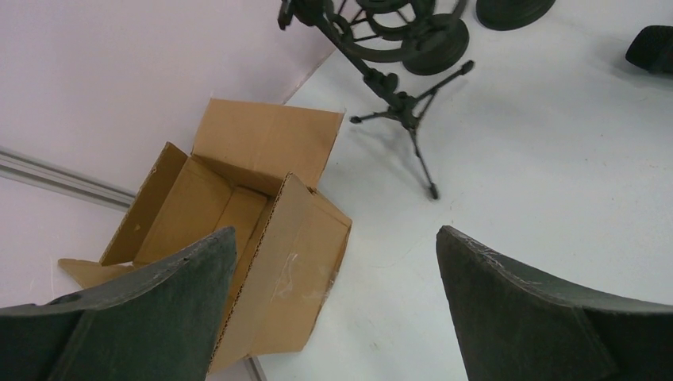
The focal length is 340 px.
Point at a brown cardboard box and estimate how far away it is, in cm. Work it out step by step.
Position in the image: (267, 135)
Edges: (161, 153), (322, 302)
Apparent size = sqrt((322 - 161)^2 + (302 - 153)^2) = 219 px
True size ≈ 31.6 cm
Distance = focal length * true size / apparent size = 340 * 31.6 / 219 = 49.1 cm
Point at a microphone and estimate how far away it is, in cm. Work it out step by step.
Position in the image: (651, 49)
Edges: (649, 26), (649, 71)
Apparent size = 71 - 26 = 45 px
True size ≈ 4.9 cm
Distance = focal length * true size / apparent size = 340 * 4.9 / 45 = 37.0 cm
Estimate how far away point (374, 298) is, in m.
0.46
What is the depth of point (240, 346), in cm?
33.7
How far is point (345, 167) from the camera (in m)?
0.56
